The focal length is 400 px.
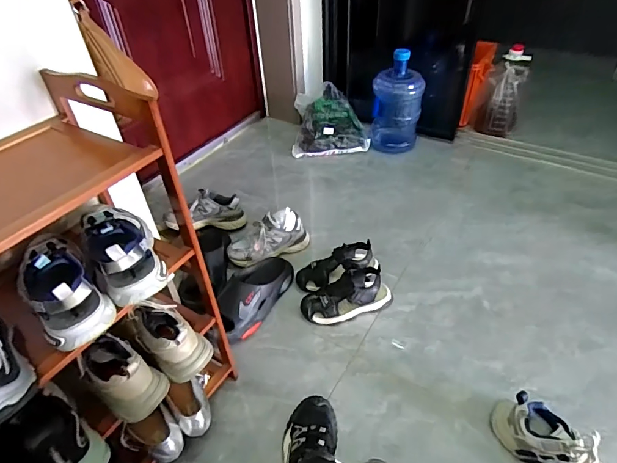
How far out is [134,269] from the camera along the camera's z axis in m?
0.576

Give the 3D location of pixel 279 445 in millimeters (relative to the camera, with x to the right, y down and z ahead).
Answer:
(-57, 417, 774)

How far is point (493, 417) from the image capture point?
797 mm

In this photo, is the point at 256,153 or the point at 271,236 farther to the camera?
the point at 256,153

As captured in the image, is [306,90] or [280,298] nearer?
[280,298]

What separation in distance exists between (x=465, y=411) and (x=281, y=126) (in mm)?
1407

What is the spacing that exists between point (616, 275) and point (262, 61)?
146.2cm

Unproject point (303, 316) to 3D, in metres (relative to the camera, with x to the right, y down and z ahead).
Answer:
(-0.013, 0.220, 1.025)

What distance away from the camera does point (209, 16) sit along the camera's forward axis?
4.719 feet

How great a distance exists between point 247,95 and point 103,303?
136.9 cm

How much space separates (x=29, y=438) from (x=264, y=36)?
1551mm

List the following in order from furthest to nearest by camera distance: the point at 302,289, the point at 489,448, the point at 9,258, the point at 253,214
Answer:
1. the point at 253,214
2. the point at 302,289
3. the point at 489,448
4. the point at 9,258

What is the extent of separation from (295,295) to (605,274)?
0.854 metres

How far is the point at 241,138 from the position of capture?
1.721 meters

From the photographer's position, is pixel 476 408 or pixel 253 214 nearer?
pixel 476 408

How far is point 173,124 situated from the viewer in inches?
60.50

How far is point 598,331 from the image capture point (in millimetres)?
949

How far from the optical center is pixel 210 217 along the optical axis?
1226 mm

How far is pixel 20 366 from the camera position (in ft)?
1.505

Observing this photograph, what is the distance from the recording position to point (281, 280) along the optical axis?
1.057 m

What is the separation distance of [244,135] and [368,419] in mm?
1294

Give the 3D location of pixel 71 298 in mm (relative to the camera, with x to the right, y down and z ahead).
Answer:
(-289, 83, 485)

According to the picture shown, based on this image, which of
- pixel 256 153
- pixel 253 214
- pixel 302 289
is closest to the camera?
pixel 302 289
